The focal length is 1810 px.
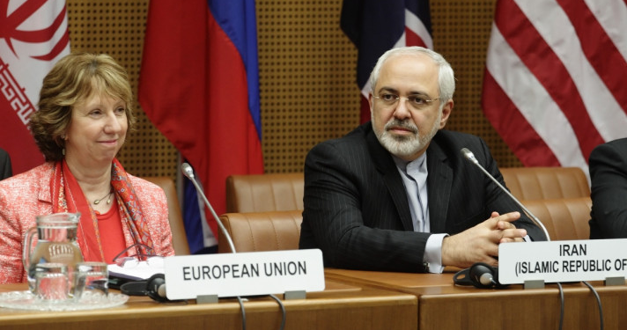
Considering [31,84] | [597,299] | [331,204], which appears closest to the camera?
[597,299]

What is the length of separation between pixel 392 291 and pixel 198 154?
4929 millimetres

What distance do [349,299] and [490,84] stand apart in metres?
6.00

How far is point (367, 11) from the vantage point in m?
9.36

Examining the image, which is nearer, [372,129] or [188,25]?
[372,129]

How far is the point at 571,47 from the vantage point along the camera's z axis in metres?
9.73

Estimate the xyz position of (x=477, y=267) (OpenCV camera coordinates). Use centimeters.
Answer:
(39, 24, 430)

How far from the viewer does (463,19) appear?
11.3 meters

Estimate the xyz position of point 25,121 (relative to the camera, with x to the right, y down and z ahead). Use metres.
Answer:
(-1.26, -0.19, 7.91)

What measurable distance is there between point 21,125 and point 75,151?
6.48 ft

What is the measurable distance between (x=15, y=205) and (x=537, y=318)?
80.9 inches

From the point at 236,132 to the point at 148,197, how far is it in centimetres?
257

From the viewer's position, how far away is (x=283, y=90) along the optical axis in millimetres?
10617

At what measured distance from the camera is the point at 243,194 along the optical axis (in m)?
8.01

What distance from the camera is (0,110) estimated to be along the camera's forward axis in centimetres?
792

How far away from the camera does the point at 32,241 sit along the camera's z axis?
3.81m

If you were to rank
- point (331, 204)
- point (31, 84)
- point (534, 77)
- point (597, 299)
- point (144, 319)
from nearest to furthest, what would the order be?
1. point (144, 319)
2. point (597, 299)
3. point (331, 204)
4. point (31, 84)
5. point (534, 77)

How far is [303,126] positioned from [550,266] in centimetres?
650

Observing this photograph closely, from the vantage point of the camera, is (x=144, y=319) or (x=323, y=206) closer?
(x=144, y=319)

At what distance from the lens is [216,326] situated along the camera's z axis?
3.68m

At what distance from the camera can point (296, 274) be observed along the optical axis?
395 centimetres

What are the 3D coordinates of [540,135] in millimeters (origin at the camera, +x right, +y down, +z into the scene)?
(1216, -156, 9721)

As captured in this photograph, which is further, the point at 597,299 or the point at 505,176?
the point at 505,176
